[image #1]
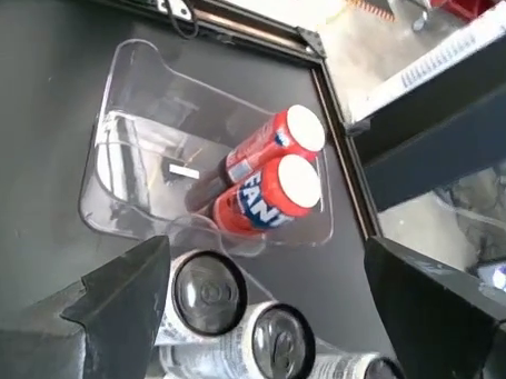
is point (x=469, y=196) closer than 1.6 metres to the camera no
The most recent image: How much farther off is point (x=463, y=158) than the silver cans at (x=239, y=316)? 1.233 metres
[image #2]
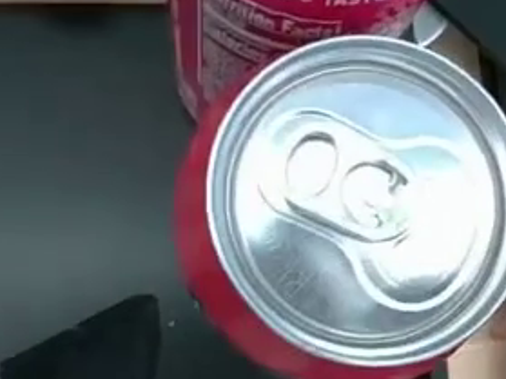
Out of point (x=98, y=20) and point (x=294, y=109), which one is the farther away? point (x=98, y=20)
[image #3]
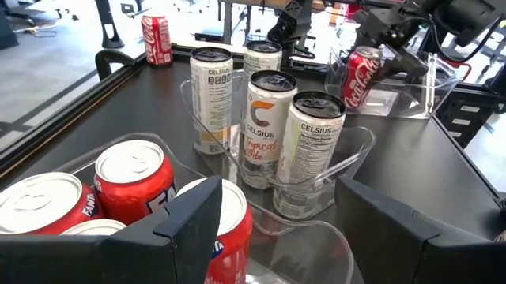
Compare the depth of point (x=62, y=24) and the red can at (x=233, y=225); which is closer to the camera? the red can at (x=233, y=225)
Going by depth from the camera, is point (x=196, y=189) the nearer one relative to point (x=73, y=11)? yes
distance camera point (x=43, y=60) 2.825 metres
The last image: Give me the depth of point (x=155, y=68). 0.685 metres
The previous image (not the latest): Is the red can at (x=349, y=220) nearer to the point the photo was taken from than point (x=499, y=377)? yes
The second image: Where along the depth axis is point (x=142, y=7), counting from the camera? 0.235 metres
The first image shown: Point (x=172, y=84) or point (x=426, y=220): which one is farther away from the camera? point (x=426, y=220)
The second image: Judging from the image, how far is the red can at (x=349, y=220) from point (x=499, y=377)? 0.150 metres
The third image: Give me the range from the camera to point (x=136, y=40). 3.227 metres
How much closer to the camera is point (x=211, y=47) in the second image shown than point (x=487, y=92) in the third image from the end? 1.035 metres
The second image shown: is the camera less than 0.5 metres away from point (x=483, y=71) yes
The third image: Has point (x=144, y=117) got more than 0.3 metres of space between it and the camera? yes
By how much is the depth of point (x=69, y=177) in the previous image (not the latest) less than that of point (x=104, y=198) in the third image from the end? 0.147 metres
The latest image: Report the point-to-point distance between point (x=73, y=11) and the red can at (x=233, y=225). 5.140 metres
